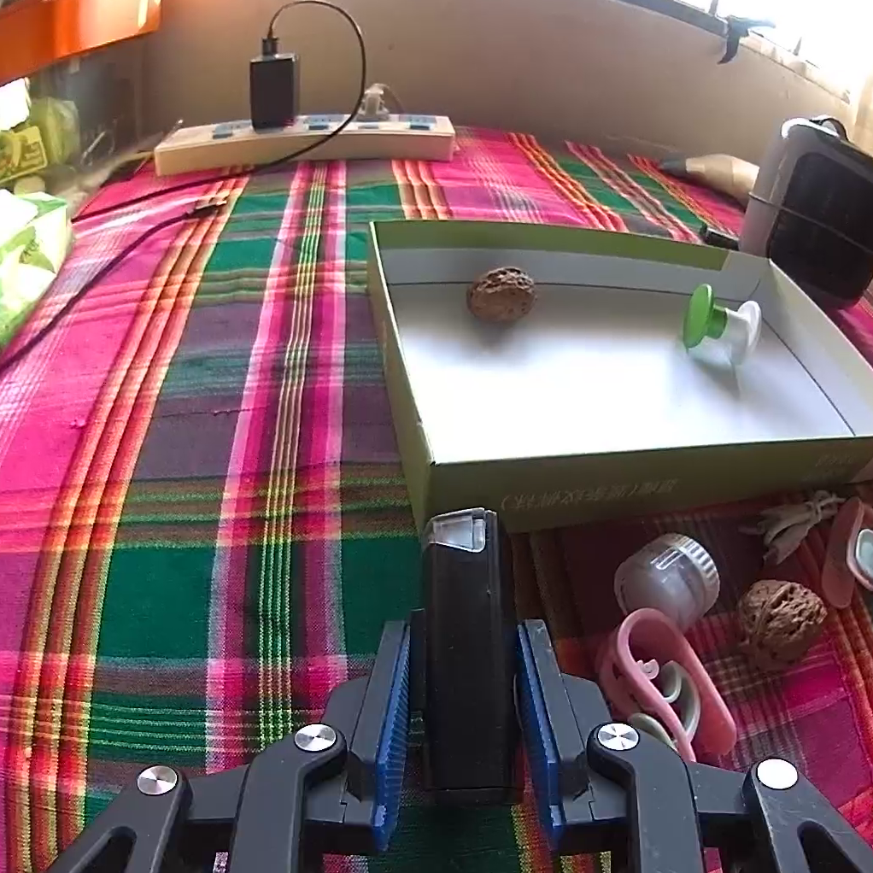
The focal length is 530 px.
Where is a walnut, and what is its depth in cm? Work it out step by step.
Pixel: (501, 294)
Edges: (467, 295), (535, 295)
Apparent span = 535 - 467 = 68 px
Physical span ≈ 3.0 cm
Depth = focal length · physical span / apparent span = 530 · 3.0 / 68 = 23.4 cm
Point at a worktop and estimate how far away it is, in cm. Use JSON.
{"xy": [121, 520], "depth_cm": 14.6}
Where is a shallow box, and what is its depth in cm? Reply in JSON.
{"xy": [659, 469], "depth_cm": 15.4}
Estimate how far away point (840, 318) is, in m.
0.32
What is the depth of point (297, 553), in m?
0.15
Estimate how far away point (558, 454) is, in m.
0.13
